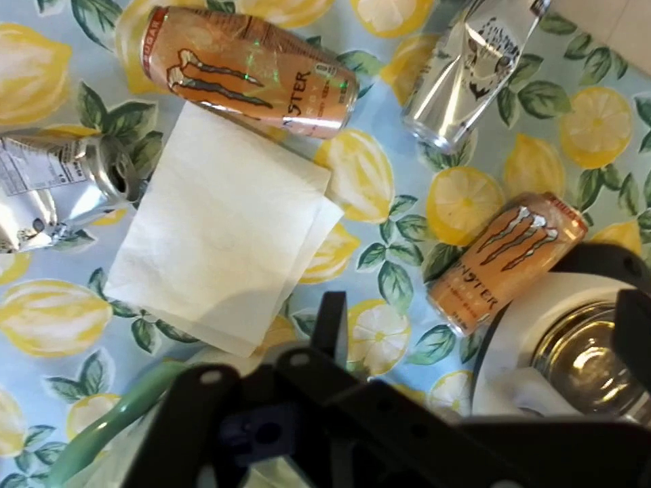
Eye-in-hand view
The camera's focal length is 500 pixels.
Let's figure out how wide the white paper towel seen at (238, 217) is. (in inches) Approx. 5.7 in.
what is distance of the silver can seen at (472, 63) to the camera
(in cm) Approx. 38.2 cm.
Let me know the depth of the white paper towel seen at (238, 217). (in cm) Approx. 43.2 cm.
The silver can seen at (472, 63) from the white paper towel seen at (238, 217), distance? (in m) Approx. 0.233 m.
